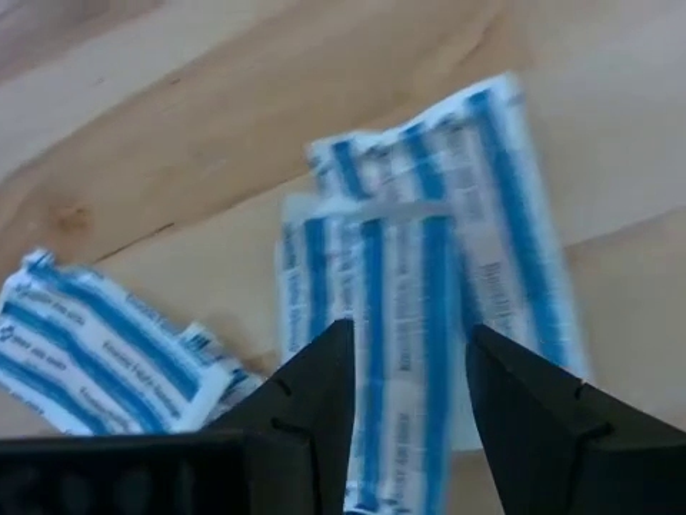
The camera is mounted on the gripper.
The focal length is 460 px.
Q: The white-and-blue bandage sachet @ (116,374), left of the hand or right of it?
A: Left
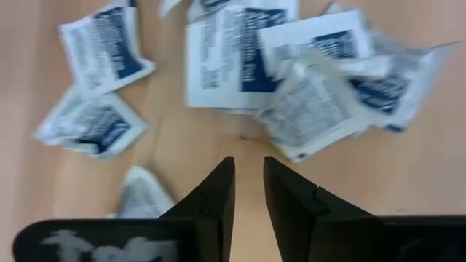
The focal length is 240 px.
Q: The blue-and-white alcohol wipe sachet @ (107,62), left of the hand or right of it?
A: Left
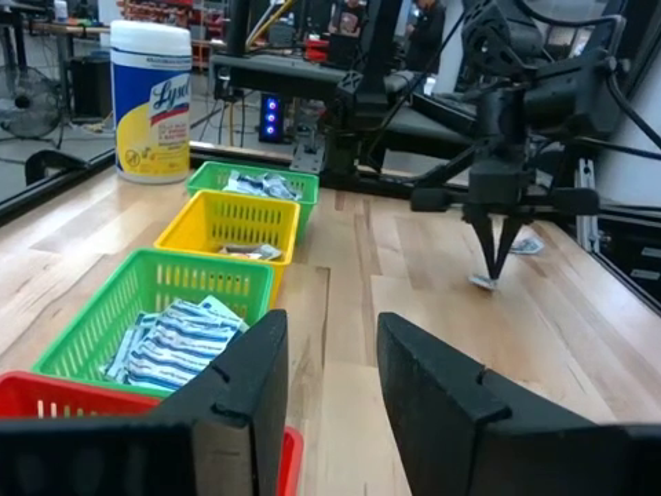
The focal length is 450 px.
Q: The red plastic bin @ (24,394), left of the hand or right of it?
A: Left
